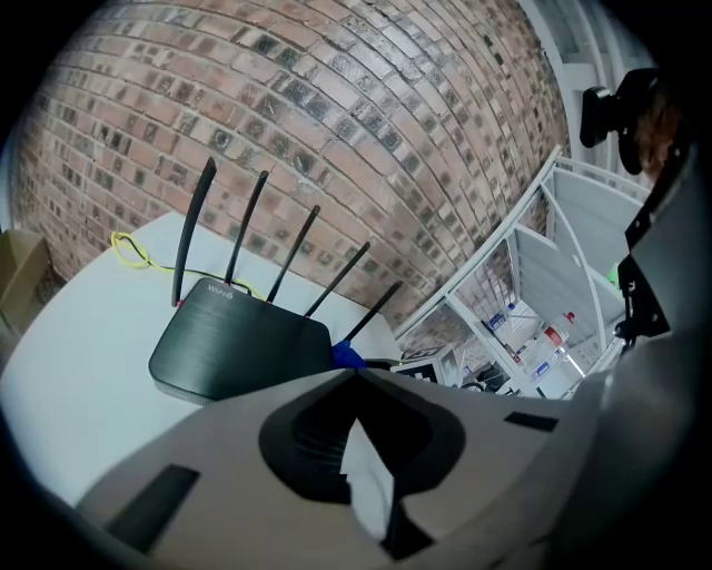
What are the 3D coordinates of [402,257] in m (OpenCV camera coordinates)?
(0.169, -0.083, 0.579)

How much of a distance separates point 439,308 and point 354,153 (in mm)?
820

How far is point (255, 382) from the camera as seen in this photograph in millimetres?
168

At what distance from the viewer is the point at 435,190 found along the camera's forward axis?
46.2 centimetres

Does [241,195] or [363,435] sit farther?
[241,195]

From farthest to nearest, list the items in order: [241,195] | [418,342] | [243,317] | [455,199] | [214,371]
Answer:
[418,342] > [455,199] > [241,195] > [243,317] > [214,371]

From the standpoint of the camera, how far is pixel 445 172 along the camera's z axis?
431 mm

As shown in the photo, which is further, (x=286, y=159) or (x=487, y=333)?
(x=487, y=333)

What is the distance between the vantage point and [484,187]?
1.607ft

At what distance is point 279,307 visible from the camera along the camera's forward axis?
11.43 inches

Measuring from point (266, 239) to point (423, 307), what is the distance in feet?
2.165

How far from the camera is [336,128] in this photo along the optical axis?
1.027ft

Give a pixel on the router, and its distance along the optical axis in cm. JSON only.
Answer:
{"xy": [240, 341], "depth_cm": 19.4}

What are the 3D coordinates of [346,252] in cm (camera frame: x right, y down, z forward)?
(-2.5, -8.9, 51.1)

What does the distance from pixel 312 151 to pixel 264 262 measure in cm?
31.6

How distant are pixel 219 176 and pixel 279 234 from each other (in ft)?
0.709

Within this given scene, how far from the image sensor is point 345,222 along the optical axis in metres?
0.457

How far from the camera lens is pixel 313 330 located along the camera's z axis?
30.8 cm
